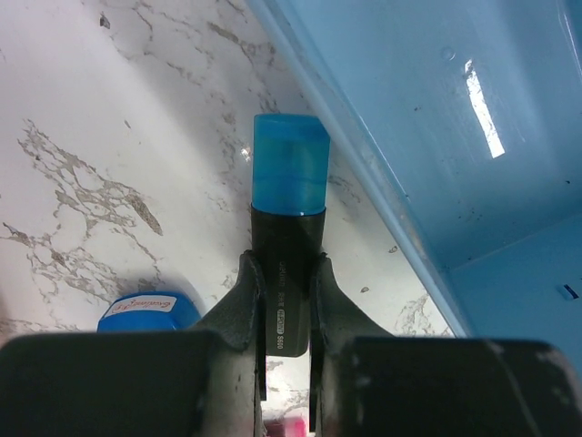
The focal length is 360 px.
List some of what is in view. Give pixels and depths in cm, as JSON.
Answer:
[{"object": "blue cap", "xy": [289, 175], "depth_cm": 11.7}]

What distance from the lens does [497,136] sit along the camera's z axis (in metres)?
0.127

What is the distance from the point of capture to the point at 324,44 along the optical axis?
11.6 centimetres

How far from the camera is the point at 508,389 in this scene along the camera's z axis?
0.031 meters

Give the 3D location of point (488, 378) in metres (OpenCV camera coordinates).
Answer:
(0.017, 0.014, 0.031)

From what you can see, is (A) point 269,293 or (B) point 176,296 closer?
(A) point 269,293

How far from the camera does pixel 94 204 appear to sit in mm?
144

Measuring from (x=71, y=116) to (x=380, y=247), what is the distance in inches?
5.08

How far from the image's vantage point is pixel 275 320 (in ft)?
0.464

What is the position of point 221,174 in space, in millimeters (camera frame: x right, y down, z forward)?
(-29, -17, 137)

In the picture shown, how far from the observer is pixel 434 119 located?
125 millimetres

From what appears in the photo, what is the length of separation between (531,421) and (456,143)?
0.115 m

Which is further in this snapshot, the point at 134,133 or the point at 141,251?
the point at 141,251

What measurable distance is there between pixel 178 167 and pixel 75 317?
96mm

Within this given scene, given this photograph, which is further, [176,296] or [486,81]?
[176,296]

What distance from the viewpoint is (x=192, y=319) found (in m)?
0.157

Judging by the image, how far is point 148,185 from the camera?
14.0cm

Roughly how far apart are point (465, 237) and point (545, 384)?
0.399 feet
